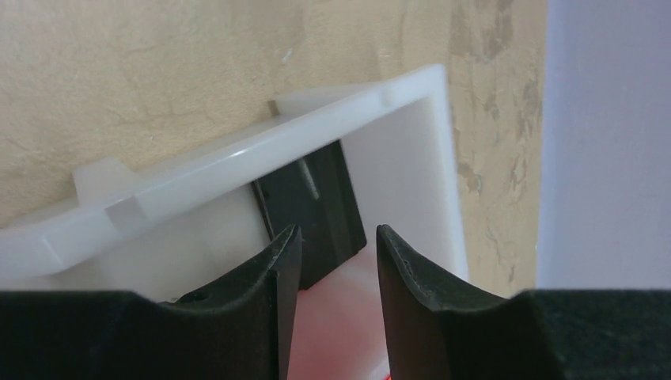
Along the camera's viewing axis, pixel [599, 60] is 364mm out.
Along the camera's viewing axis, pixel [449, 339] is 53mm out.
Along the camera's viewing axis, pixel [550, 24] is 374mm out.
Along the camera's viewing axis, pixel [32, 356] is 30mm out.
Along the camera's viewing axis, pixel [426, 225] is 171mm out.
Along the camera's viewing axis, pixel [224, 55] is 165mm out.
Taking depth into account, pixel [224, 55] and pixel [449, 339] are 161mm apart.
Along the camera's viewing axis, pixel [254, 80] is 176mm out.
